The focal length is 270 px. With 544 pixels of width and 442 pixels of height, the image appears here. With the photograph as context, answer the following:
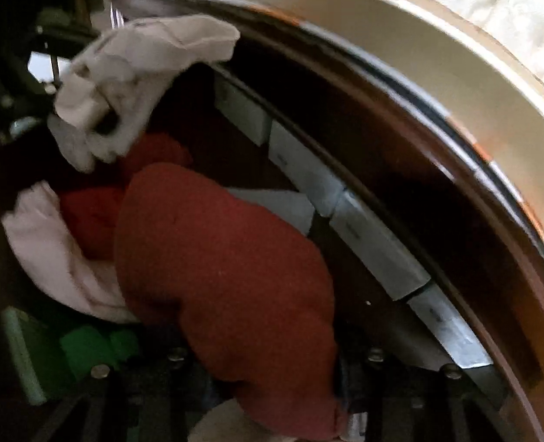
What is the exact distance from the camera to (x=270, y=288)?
0.084m

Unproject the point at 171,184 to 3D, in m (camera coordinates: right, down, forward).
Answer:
(-0.037, -0.014, 0.093)

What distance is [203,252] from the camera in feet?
0.276

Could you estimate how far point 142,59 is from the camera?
108mm

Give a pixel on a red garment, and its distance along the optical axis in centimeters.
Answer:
[218, 265], 8.3 centimeters

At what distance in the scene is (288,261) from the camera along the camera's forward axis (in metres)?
0.091

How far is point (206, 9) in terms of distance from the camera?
15.3 centimetres

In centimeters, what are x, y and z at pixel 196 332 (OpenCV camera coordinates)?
(-2.5, 3.6, 7.9)

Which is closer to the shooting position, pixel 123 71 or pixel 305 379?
pixel 305 379

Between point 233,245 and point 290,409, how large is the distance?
59 millimetres

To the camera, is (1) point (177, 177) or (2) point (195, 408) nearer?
(2) point (195, 408)

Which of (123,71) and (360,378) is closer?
(360,378)

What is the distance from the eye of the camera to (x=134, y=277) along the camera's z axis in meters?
0.085

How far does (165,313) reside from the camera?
0.091m

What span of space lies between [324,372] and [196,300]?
0.162 ft

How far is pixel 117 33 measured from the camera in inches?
4.00

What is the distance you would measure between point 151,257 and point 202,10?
0.631ft
